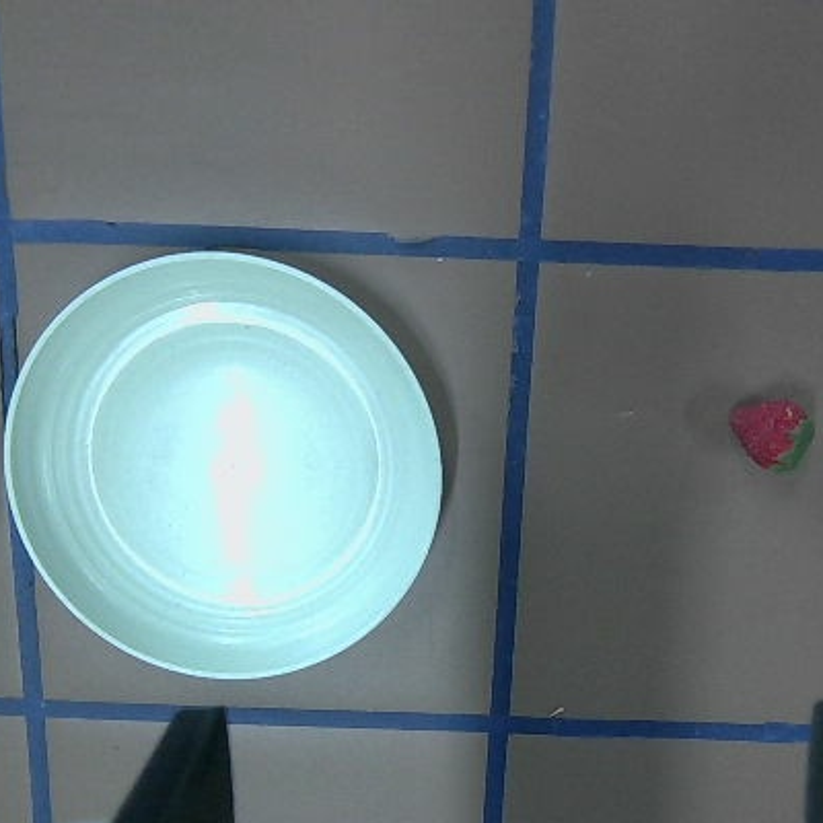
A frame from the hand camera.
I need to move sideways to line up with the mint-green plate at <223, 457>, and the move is 12.4 cm left.
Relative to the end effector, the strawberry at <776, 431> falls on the right.
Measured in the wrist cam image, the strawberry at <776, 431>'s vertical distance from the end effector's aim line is 0.9 cm up.
